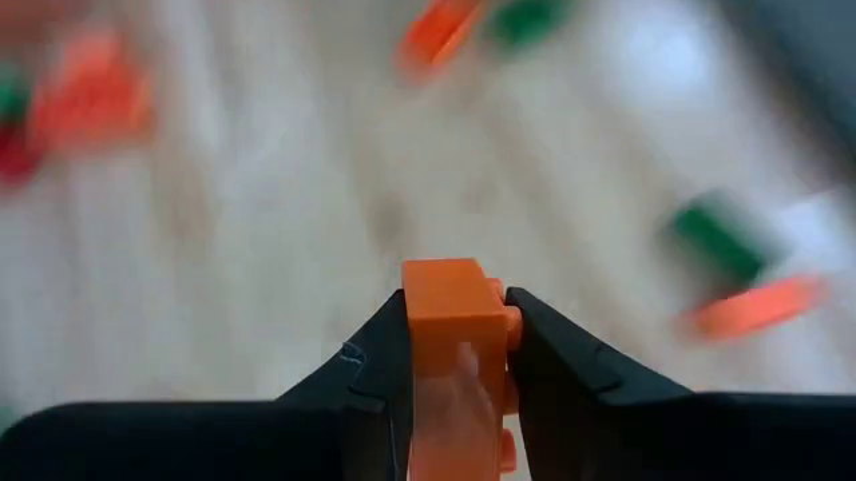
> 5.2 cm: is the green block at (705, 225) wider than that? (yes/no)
No.
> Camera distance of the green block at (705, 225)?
The green block at (705, 225) sits about 28.9 cm away.
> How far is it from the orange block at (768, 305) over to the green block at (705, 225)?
Around 6.0 cm.
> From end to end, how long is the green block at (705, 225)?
Approximately 6.2 cm.
